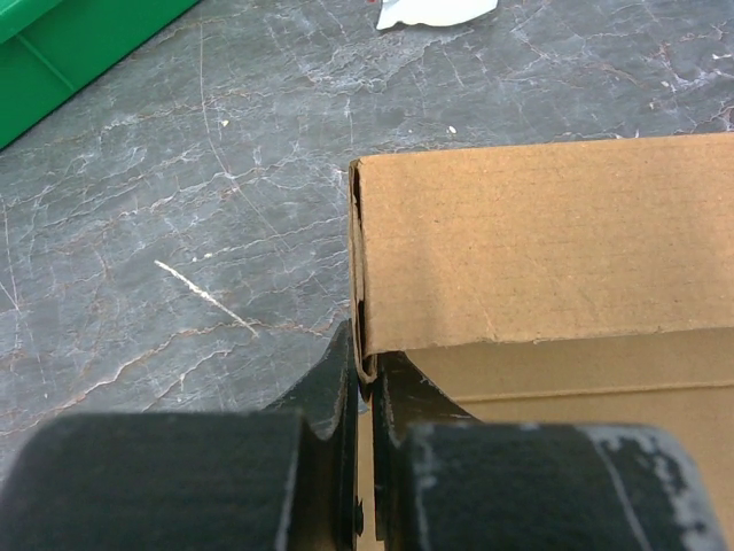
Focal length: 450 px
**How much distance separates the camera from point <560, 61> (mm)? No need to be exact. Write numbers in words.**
Two hundred forty millimetres

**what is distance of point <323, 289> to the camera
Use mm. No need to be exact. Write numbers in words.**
Two hundred twelve millimetres

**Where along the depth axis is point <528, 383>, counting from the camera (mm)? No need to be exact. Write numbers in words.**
One hundred eighty-seven millimetres

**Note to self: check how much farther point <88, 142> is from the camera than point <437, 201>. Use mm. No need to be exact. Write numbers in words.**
One hundred fifty-one millimetres

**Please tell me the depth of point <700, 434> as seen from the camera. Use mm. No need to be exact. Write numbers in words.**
One hundred seventy-five millimetres

